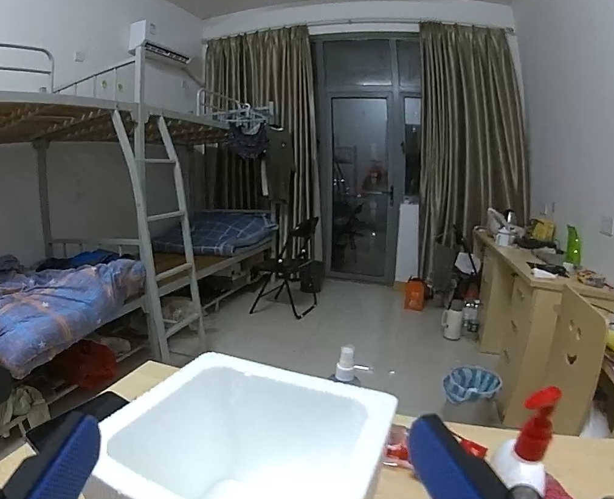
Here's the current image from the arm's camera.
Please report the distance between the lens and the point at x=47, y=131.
173.6 cm.

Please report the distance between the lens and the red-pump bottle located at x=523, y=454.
19.9 cm.

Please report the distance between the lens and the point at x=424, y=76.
314.3 cm.

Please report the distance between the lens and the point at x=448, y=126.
314.4 cm.

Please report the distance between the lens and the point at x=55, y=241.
207.8 cm.

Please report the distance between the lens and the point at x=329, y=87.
357.3 cm.

